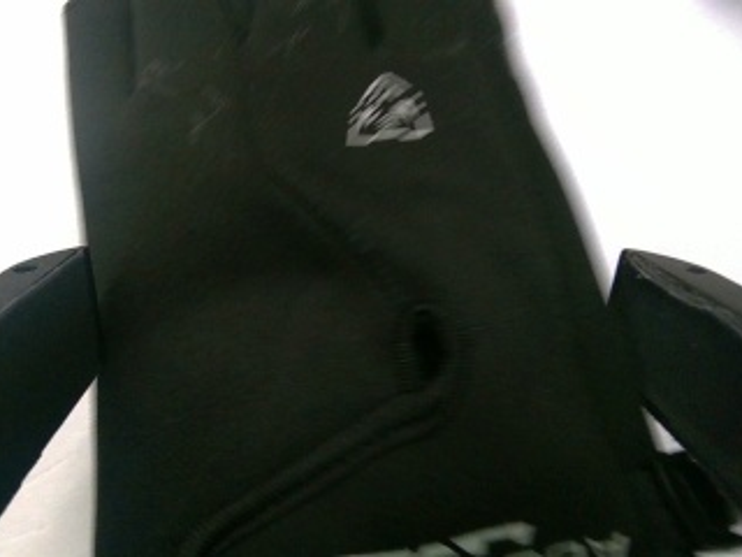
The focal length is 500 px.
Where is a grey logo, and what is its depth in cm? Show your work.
Pixel: (388, 110)
Edges: (350, 111), (426, 104)
Size in pixels = √((426 − 350)² + (111 − 104)²) = 76 px
Physical size ≈ 1.7 cm
Distance = focal length × physical size / size in pixels = 500 × 1.7 / 76 = 11.2 cm
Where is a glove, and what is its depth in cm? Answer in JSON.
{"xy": [337, 305], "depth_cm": 9.1}
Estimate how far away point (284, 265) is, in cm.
9.5
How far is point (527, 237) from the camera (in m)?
0.098
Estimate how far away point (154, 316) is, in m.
0.093
